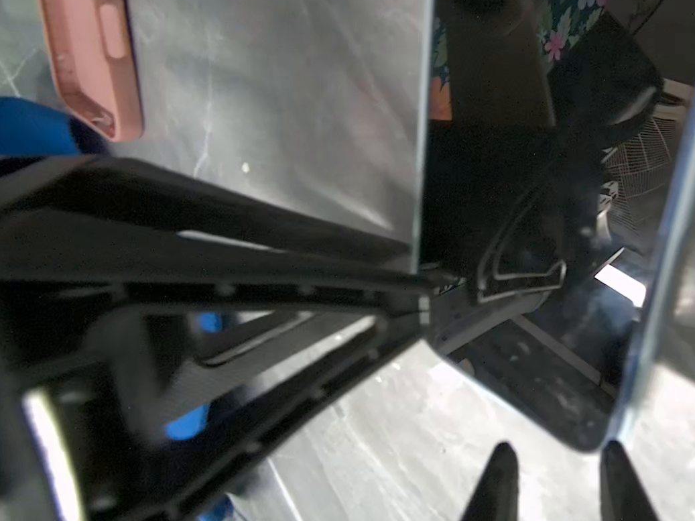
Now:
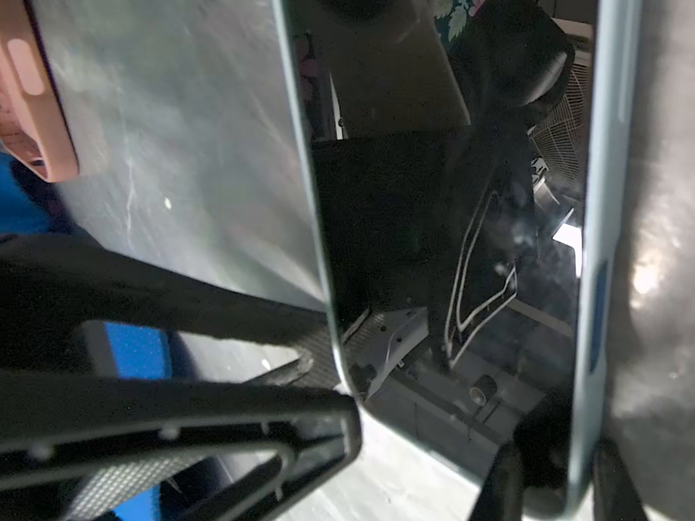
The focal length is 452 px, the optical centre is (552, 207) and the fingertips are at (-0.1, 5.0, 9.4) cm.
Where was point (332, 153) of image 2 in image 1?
[440, 127]
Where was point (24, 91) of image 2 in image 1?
[107, 53]
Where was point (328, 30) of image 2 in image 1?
[451, 17]
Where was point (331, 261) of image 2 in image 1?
[424, 209]
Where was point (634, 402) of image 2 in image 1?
out of view
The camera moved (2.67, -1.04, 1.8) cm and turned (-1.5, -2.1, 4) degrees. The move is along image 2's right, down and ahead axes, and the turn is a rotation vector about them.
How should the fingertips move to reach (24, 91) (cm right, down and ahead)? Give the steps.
Match in image 1: (107, 53)
Lens distortion: small
With the camera's turn undone = (107, 53) rotated by (1.5, 2.1, -4) degrees = (125, 75)
Parallax in x = 125 - 24 = 101 px
Pixels from centre = 125 - 552 = -427 px
Depth = (focal length * move right - pixels from centre * move ahead) / parallax = (452 * 2.67 - (-427) * 1.8) / 101 = (1206.84 - (-768.6)) / 101 = 1975.44 / 101 = 19.6 cm
Right of the camera: about -23.0 cm
Down from the camera: about -4.7 cm
From the fingertips = (right, down, depth) - fingertips = (-23.0, -4.7, 19.6) - (-0.1, 5.0, 9.4) = (-22.9, -9.7, 10.2) cm
Between the fingers? no
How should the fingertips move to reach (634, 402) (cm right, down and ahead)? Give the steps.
Match in image 1: out of view, so can't triangulate
Depth: about 8.8 cm
Right of the camera: about 1.6 cm
Down from the camera: about 3.6 cm
From the fingertips = (right, down, depth) - fingertips = (1.6, 3.6, 8.8) - (-0.1, 5.0, 9.4) = (1.7, -1.4, -0.6) cm
Between the fingers? maybe
